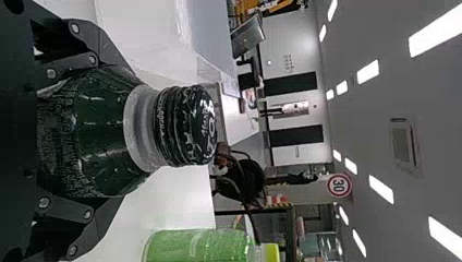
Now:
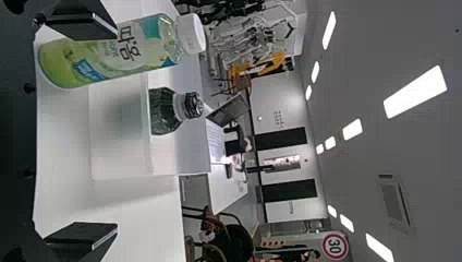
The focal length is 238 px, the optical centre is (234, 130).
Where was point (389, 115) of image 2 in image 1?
[413, 53]
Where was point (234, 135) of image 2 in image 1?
[248, 68]
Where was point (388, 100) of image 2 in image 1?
[414, 37]
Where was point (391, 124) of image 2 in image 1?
[414, 64]
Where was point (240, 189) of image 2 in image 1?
[252, 126]
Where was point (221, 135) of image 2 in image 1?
[234, 68]
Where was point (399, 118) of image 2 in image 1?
[424, 56]
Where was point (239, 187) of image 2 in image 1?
[251, 124]
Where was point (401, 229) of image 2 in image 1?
[406, 171]
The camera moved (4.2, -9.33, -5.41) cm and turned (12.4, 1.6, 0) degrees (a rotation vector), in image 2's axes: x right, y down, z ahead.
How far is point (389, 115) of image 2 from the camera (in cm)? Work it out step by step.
Match in image 1: (413, 53)
Lens distortion: small
Corrected for the turn = (413, 53) rotated by (-12.4, -1.6, 0) degrees = (395, 108)
Disparity in y = 108 - 115 = -7 px, too small to triangulate
Depth by eye ~ 317.4 cm
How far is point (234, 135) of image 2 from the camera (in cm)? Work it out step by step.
Match in image 1: (248, 68)
Lens distortion: small
Corrected for the turn = (248, 68) rotated by (-12.4, -1.6, 0) degrees = (241, 121)
Disparity in y = 121 - 135 = -14 px
Pixels from centre = 121 - 130 = -9 px
Depth = (focal length * move down - pixels from centre * move ahead) / disparity = (238 * (-9.33) - (-9) * (-5.41)) / (-14) = (-2220.54 - 48.69) / (-14) = -2269.23 / (-14) = 162.1 cm
